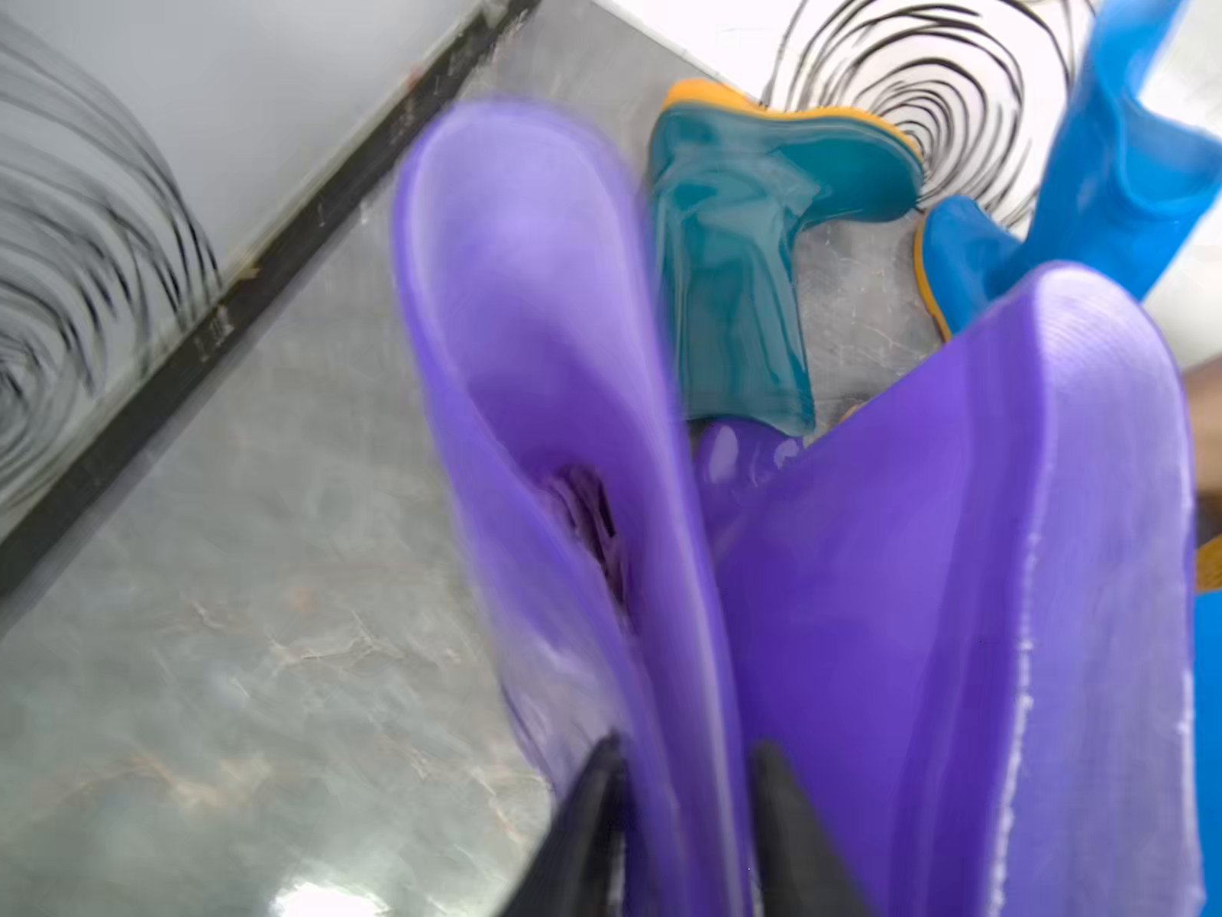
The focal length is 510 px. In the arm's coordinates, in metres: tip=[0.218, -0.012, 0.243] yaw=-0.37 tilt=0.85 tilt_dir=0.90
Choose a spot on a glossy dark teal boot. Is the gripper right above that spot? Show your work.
Glossy dark teal boot: pixel (755, 173)
Where the gripper would land: (687, 754)
Error right in the picture ≈ 0.117 m
Error up in the picture ≈ 0.351 m
Picture right, in the arm's axes = (cos(yaw), sin(yaw)) = (cos(-0.37), sin(-0.37)) = (0.932, -0.362)
Picture up, in the arm's axes = (-sin(yaw), cos(yaw)) = (0.362, 0.932)
Move = error right × picture right + error up × picture up = 0.117 × (0.932, -0.362) + 0.351 × (0.362, 0.932) = (0.236, 0.285) m
New position = tip + move = (0.218, -0.012) + (0.236, 0.285) = (0.454, 0.273) m
Length of the move = √(0.236² + 0.285²) = 0.370 m
Lined up (within 0.02 m)? 0.370 ≥ 0.02, so no
